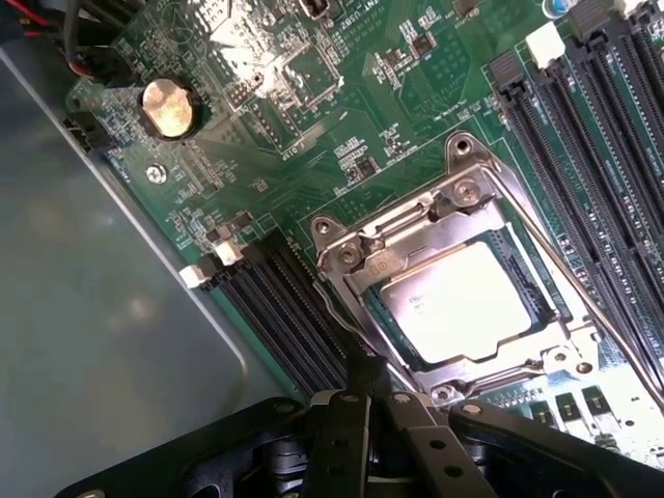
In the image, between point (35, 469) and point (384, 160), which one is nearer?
point (35, 469)

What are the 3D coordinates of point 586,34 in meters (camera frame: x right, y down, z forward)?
(0.060, -0.052, 0.095)

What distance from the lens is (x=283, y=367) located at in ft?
0.594

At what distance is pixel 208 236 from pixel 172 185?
0.079ft

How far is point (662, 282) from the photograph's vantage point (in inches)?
5.05

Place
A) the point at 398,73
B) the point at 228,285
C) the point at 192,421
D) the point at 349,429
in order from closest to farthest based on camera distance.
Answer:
the point at 349,429, the point at 398,73, the point at 192,421, the point at 228,285

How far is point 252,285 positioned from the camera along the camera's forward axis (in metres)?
0.165

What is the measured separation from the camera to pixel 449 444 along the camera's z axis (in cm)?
8.3

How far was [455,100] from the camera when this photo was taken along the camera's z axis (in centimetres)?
12.4

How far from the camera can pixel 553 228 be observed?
0.130 meters

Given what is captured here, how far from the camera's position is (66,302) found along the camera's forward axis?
0.129m

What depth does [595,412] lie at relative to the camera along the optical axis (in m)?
0.155

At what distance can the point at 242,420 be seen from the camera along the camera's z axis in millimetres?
98

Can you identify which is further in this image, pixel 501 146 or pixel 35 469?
pixel 501 146

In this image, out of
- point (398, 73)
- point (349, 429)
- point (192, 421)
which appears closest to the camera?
point (349, 429)

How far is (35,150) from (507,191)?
0.528 feet

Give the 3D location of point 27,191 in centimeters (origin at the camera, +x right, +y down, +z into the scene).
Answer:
(-10.1, -2.1, 13.4)

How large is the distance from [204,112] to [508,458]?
0.140m

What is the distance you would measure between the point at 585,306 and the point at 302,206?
105mm

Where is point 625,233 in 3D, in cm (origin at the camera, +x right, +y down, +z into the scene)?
(9.1, -0.6, 12.5)

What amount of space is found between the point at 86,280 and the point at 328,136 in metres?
0.096

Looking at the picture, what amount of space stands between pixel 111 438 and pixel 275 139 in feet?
0.356
